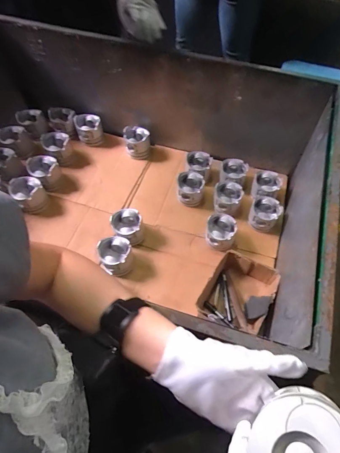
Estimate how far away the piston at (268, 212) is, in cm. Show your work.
Edge pixels: (274, 198), (254, 229)
Physical span ≈ 12.4 cm
Span in the image = √((274 - 254)² + (229 - 198)²) = 37 px
Focal length ≈ 290 px
Distance = focal length × physical span / span in the image = 290 × 12.4 / 37 = 97.2 cm
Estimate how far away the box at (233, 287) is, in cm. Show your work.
Edge pixels: (253, 260), (223, 324)
Physical span ≈ 20.4 cm
Span in the image = √((253 - 223)² + (324 - 260)²) = 71 px
Distance = focal length × physical span / span in the image = 290 × 20.4 / 71 = 83.3 cm
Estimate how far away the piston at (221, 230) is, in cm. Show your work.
Edge pixels: (221, 213), (221, 251)
Physical span ≈ 12.3 cm
Span in the image = 251 - 213 = 38 px
Distance = focal length × physical span / span in the image = 290 × 12.3 / 38 = 93.9 cm
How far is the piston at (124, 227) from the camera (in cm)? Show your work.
Edge pixels: (132, 208), (132, 246)
Physical span ≈ 11.7 cm
Span in the image = 246 - 208 = 38 px
Distance = focal length × physical span / span in the image = 290 × 11.7 / 38 = 89.3 cm
